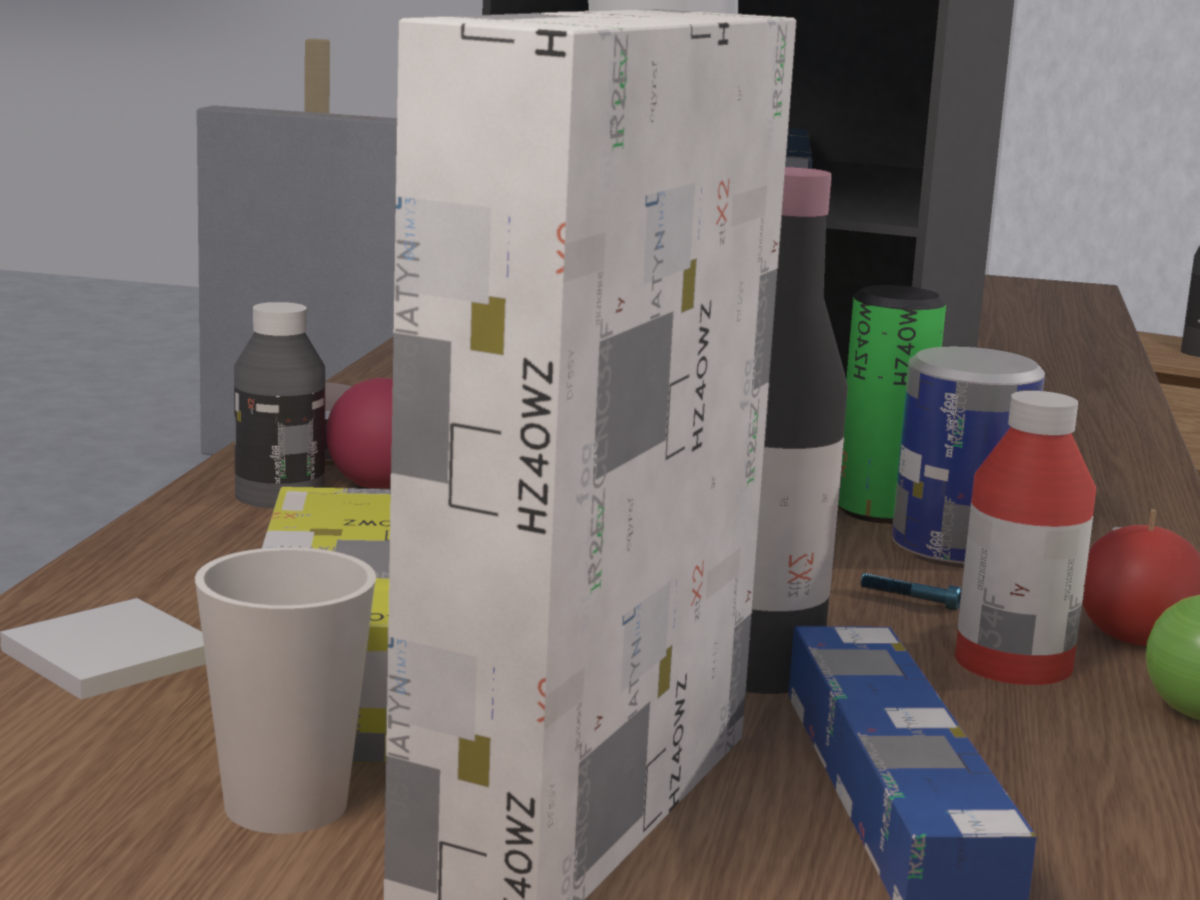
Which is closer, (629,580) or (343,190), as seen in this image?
(629,580)

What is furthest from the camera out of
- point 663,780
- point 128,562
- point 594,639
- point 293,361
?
point 293,361

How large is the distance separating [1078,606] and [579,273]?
395 millimetres

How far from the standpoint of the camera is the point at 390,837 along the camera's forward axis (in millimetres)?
617

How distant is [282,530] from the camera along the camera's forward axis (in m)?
0.821

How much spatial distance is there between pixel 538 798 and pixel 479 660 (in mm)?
49

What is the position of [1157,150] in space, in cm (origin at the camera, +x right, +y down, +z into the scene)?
(161.6, -86.8, 526.8)

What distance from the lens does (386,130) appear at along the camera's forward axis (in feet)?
12.284

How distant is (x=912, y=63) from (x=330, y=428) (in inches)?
21.74

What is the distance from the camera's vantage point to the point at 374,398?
1057 mm

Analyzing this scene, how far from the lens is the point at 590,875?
638 mm

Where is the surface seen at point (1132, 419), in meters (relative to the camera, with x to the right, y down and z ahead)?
(0.394, -0.023, 1.343)

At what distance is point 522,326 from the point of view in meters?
0.550

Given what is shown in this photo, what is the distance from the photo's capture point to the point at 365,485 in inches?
42.26

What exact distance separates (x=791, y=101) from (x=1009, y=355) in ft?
1.412

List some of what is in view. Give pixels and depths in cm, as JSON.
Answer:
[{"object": "bottle", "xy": [278, 407], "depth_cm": 102.7}, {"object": "cup", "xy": [285, 680], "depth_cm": 64.9}]

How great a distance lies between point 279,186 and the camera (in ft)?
12.536

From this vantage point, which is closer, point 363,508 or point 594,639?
point 594,639
